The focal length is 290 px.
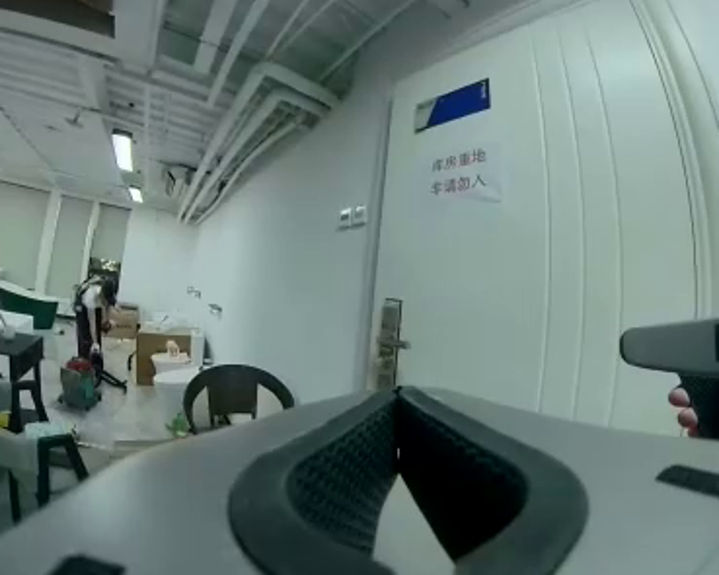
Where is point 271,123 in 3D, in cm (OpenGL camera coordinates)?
(-75.2, 132.4, -216.4)

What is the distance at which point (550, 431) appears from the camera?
67 millimetres

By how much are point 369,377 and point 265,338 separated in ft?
4.045

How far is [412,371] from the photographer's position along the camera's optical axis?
0.901 m

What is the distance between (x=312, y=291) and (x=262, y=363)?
85.9cm

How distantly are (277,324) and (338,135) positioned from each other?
1.221m

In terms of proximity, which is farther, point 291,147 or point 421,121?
point 291,147

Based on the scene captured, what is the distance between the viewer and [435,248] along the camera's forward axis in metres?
0.859

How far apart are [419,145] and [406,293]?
1.687ft

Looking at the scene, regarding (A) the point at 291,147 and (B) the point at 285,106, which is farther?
(A) the point at 291,147

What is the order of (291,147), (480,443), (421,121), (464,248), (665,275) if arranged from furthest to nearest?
1. (291,147)
2. (421,121)
3. (464,248)
4. (665,275)
5. (480,443)

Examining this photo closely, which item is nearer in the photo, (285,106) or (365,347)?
(365,347)

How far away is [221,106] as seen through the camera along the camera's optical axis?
220.9 centimetres

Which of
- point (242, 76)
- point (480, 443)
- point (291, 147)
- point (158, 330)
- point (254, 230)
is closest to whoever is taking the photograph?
point (480, 443)

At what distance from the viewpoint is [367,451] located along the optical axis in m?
0.090

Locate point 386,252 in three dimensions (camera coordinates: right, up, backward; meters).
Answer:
(0.094, 0.122, -1.015)

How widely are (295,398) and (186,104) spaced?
260.5 cm

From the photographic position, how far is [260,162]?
2650mm

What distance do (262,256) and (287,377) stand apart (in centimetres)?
99.6

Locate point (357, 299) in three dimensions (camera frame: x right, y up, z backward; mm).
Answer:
(-9, -50, -1240)

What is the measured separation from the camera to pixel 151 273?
15.288ft

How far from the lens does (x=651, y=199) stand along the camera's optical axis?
430mm

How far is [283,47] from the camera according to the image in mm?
1270
